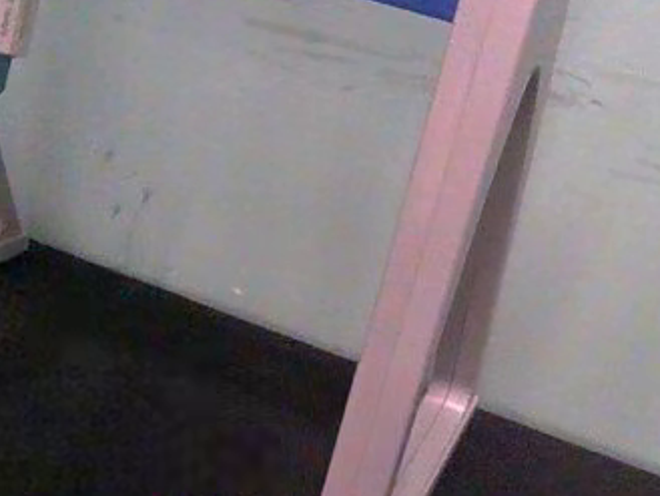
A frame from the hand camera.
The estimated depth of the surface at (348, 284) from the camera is 16.8 inches.
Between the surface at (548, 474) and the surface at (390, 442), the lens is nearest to the surface at (390, 442).
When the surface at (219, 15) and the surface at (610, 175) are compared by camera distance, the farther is the surface at (219, 15).
